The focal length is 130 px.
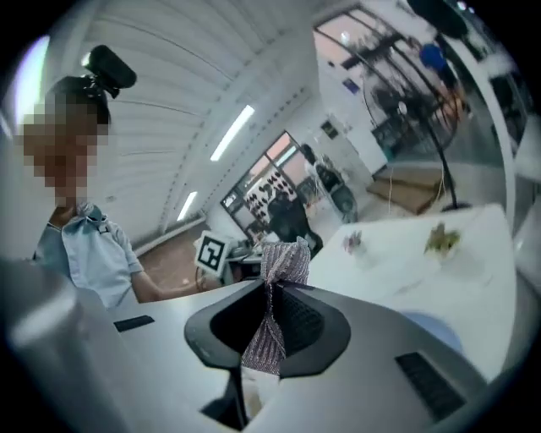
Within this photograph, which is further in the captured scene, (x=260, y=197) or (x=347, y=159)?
(x=260, y=197)

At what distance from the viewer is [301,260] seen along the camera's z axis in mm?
105

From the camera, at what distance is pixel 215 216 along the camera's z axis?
14.061 feet

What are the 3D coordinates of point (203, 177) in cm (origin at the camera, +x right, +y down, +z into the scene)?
(-174.2, -103.8, 291.9)

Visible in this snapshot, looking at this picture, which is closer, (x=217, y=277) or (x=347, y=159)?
(x=217, y=277)

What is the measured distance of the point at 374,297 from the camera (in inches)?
9.66

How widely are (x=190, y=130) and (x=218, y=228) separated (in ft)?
11.10

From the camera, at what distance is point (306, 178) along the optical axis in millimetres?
3287

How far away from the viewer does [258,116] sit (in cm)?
232.1

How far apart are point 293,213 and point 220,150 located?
1.77m

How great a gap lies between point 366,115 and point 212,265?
3.64 metres

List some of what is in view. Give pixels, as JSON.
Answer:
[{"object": "scrubber", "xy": [267, 345]}]

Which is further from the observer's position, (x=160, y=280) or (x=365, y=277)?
(x=160, y=280)

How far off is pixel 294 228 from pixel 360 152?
2453 mm

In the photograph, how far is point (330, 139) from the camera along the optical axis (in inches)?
94.52

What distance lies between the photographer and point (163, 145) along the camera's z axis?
4.520 feet

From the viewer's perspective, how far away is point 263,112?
2285 millimetres

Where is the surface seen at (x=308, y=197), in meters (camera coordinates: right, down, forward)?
(1.028, -0.574, 3.440)
